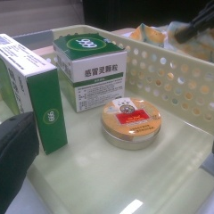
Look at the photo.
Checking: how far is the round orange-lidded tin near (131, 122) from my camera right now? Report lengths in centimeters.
I'd estimate 21.7 centimeters.

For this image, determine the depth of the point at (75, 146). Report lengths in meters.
Estimated at 0.216 meters.

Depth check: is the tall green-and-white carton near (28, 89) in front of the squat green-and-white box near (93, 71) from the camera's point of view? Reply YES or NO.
YES

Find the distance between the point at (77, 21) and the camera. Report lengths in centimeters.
Looks like 171.7 centimeters.

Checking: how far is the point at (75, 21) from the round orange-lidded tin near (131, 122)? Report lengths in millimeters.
The distance is about 1697 millimeters.

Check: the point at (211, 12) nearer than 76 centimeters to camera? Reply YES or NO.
YES

